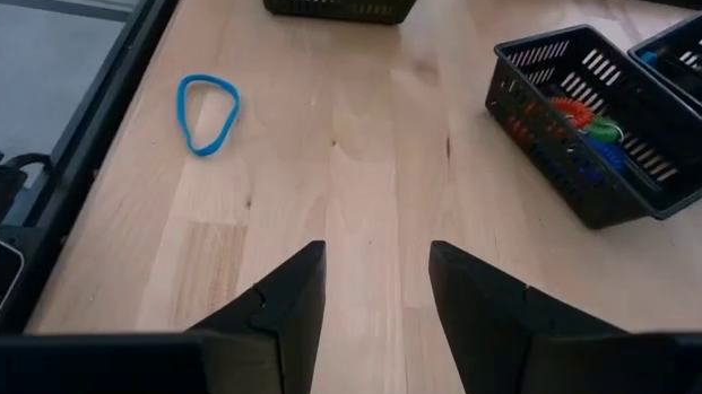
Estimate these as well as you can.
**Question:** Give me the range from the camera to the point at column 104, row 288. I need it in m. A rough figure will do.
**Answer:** about 0.19m

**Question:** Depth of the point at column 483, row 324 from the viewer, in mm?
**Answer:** about 74mm

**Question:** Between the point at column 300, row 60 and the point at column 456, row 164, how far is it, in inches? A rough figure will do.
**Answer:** about 6in

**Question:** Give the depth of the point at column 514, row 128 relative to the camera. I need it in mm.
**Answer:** about 284mm

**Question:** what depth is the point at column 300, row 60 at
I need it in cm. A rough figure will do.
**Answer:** about 30cm

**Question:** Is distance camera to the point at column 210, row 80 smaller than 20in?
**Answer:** yes

